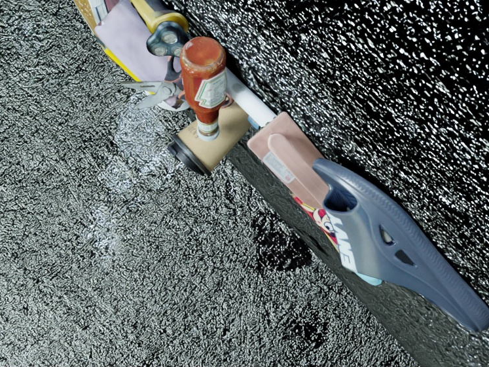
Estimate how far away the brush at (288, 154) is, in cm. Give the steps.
Edge pixels: (257, 132), (323, 207)
True size across the line of sight ≈ 12.7 cm
Size in pixels = √((323 − 257)² + (207 − 132)²) = 100 px
Focal length ≈ 600 px
Distance from the camera = focal length × true size / size in pixels = 600 × 12.7 / 100 = 76.2 cm
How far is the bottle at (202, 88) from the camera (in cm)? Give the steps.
Edge pixels: (199, 36), (212, 140)
True size across the line of sight ≈ 14.4 cm
Size in pixels = √((212 − 199)² + (140 − 36)²) = 105 px
Distance from the camera = focal length × true size / size in pixels = 600 × 14.4 / 105 = 82.3 cm
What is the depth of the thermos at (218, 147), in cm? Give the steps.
Edge pixels: (236, 103), (183, 163)
True size across the line of sight ≈ 13.2 cm
Size in pixels = √((236 − 183)² + (163 − 103)²) = 80 px
Distance from the camera = focal length × true size / size in pixels = 600 × 13.2 / 80 = 99.0 cm
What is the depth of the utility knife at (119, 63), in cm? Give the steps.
Edge pixels: (92, 30), (159, 83)
True size across the line of sight ≈ 15.8 cm
Size in pixels = √((159 − 92)² + (83 − 30)²) = 85 px
Distance from the camera = focal length × true size / size in pixels = 600 × 15.8 / 85 = 111.5 cm
